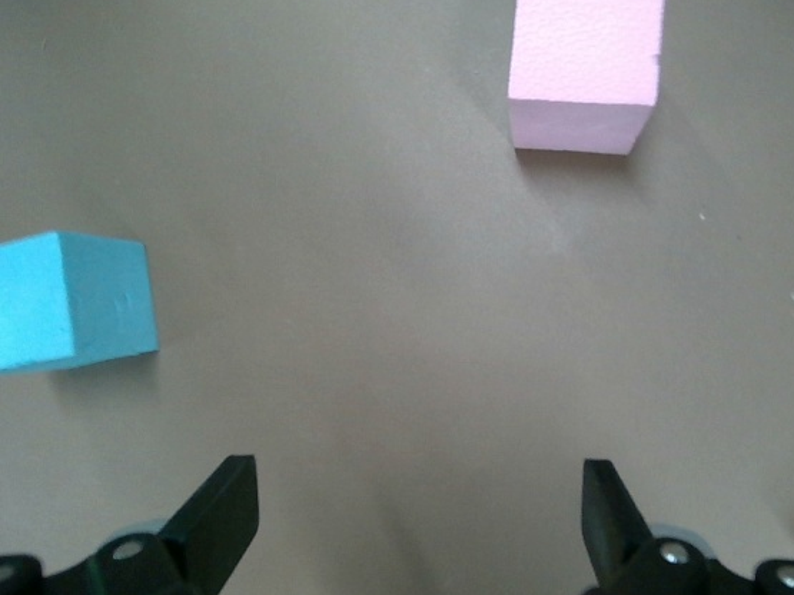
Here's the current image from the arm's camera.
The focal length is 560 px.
> Say how far the tool tip is from the block at x=587, y=45.
approx 6.9 inches
